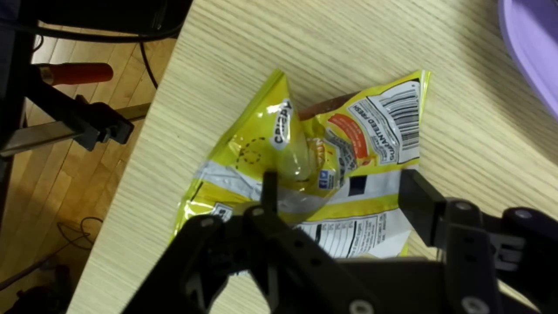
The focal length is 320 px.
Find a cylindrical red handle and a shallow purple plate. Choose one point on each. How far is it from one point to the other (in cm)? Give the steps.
Cylindrical red handle: pixel (83, 73), depth ≈ 33.3 cm
Shallow purple plate: pixel (538, 50), depth ≈ 17.5 cm
Offset in the image plane ≈ 35.0 cm
Depth offset = 33.3 - 17.5 = 15.8 cm
Straight-line distance = √(offset in the image plane² + depth offset²) = √(35.0² + 15.8²) = 38.4 cm
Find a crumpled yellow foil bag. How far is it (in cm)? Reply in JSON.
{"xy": [324, 179], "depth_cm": 15.9}
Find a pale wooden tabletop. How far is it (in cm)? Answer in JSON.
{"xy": [196, 100], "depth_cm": 22.0}
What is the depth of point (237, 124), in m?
0.15
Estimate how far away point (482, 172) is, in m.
0.20
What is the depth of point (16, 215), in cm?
126.4
